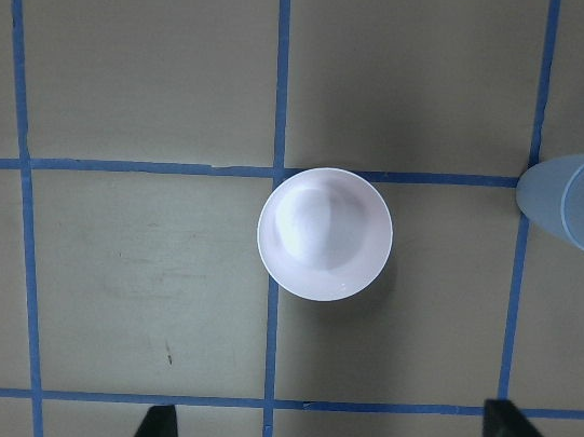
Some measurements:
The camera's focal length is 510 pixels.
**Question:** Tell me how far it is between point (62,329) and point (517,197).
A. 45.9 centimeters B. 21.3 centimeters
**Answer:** A

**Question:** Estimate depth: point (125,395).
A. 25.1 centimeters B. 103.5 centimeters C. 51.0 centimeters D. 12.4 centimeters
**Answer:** C

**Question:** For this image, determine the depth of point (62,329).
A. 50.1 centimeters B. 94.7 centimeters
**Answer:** A

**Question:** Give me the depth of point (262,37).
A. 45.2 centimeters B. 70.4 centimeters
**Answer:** A

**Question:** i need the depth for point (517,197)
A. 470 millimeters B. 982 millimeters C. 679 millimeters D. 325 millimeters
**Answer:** A

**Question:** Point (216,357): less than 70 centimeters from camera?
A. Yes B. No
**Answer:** A

